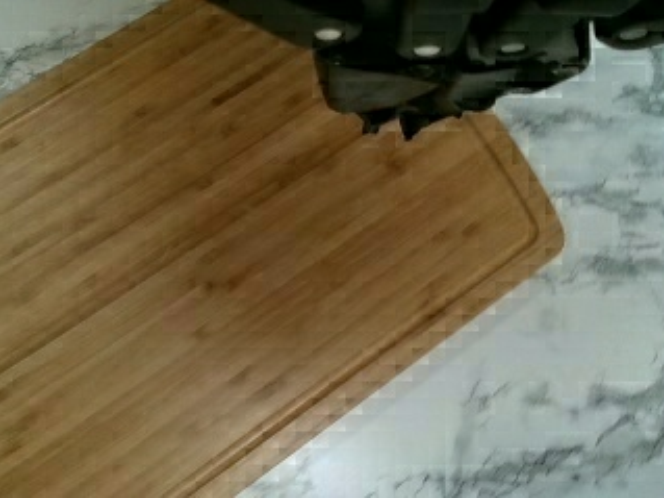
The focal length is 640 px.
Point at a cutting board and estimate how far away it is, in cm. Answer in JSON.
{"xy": [148, 269], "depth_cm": 40.2}
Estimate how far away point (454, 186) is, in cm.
41.7
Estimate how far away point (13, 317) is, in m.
0.394
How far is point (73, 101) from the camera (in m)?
0.434
